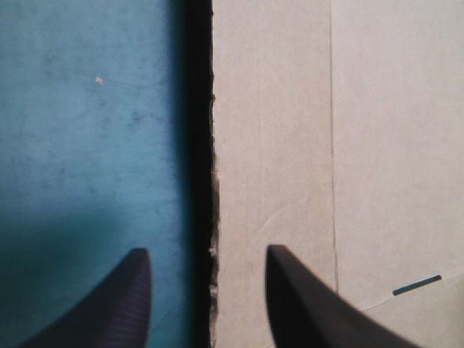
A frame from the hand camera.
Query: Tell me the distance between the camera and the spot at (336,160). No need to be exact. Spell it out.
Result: twenty-six centimetres
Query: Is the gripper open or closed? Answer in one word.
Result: Open
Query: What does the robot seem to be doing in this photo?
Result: The gripper seems to be held over a flat tan surface and a blue surface, perhaps about to grasp the edge between them.
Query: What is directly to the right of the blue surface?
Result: A flat tan, cardboard-like surface is to the right of the blue surface, with a dark gap between them.
